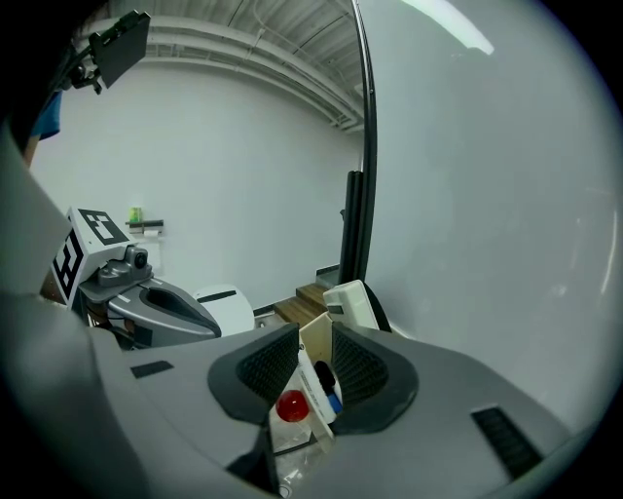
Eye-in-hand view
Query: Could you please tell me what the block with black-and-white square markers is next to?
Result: It is next to a grey device with a small dark camera-like part on it.
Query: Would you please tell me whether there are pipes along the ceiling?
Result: Yes, there are.
Query: If I'm looking through this camera, how far away is the surface at (195, 198)? Tell me briefly.
Result: The surface at (195, 198) sits 93.6 cm from the camera.
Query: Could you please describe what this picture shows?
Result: A wide-angle view from a gripper with dark ribbed fingers shows several small items between the fingertips, with another grey device carrying black-and-white markers on the left and a plain pale wall behind.
Query: How far back from the lens is the surface at (217, 188)? Tell me briefly.
Result: The scene depth at the surface at (217, 188) is 103.9 cm.
Query: Along the viewing direction, how far away is the point at pixel (351, 301)? Use a full sentence.
Result: The camera is separated from the point at pixel (351, 301) by 11.6 cm.
